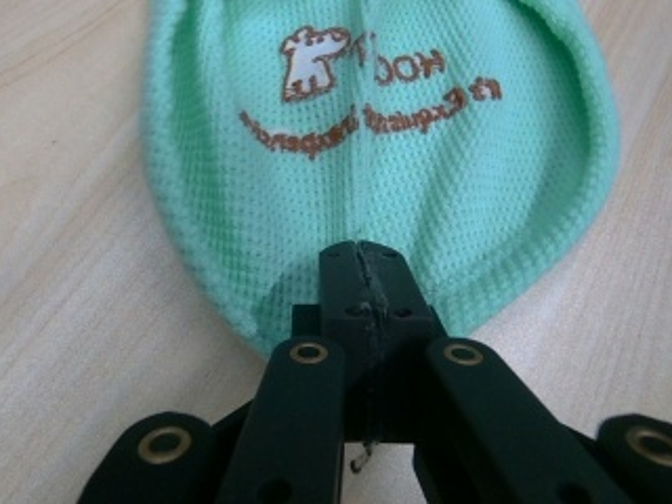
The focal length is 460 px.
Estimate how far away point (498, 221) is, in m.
0.107
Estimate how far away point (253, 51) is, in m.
0.117
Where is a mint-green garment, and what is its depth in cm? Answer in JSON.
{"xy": [400, 122], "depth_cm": 11.3}
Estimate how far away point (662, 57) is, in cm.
15.3
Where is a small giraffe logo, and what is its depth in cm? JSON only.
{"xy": [311, 47], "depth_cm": 11.8}
